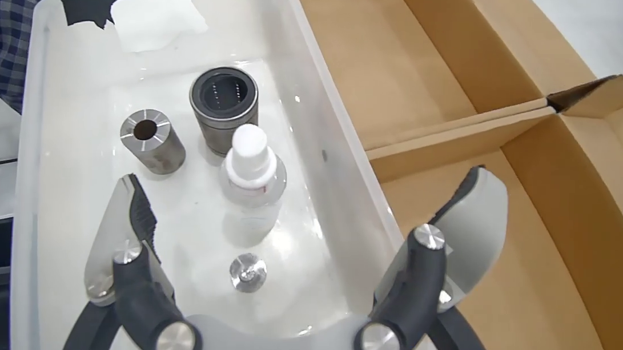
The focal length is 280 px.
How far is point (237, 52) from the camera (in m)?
0.296
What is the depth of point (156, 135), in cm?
21.1
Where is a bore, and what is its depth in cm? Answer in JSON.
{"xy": [153, 142], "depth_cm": 20.9}
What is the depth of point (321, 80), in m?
0.189
